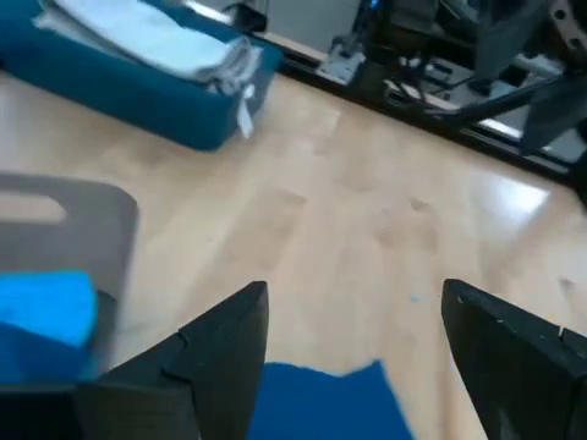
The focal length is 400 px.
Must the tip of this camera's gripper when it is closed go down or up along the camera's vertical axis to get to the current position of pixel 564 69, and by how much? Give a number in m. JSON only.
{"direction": "up", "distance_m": 0.116}

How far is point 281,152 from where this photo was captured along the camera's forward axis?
451mm

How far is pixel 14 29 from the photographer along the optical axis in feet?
1.254

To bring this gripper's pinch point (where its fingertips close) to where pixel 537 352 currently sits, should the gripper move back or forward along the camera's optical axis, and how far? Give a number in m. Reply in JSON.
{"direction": "back", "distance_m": 0.045}

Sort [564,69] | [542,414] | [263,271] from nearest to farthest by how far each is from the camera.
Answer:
[542,414] < [564,69] < [263,271]

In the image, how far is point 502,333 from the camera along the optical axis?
0.074 meters

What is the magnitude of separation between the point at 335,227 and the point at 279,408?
0.186 metres

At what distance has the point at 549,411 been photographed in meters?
0.061

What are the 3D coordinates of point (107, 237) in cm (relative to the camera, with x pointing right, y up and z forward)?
(-10.6, -1.0, 23.2)

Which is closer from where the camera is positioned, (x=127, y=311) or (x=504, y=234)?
(x=127, y=311)

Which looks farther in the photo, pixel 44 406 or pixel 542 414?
pixel 542 414

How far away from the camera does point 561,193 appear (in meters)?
0.570

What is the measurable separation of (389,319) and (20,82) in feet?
1.432

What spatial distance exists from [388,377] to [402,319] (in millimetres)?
56

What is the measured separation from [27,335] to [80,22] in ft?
1.030

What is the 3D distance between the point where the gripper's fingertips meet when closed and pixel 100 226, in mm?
172

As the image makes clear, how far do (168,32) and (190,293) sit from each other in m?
0.289

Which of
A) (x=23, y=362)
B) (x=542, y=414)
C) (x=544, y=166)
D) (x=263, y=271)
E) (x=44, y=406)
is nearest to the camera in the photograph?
(x=44, y=406)

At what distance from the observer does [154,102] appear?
1.268 ft

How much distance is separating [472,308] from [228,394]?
2.14 inches

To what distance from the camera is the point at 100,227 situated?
22.8 cm

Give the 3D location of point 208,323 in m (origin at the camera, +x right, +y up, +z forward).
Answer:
(-0.017, -0.020, 0.079)

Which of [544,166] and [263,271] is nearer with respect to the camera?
[263,271]

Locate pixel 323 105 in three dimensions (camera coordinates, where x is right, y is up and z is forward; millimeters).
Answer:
(44, 167, 579)

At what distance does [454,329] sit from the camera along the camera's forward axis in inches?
3.71

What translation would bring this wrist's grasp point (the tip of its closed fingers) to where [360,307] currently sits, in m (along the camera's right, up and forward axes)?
(0.036, -0.048, 0.199)

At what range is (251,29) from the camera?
0.648m
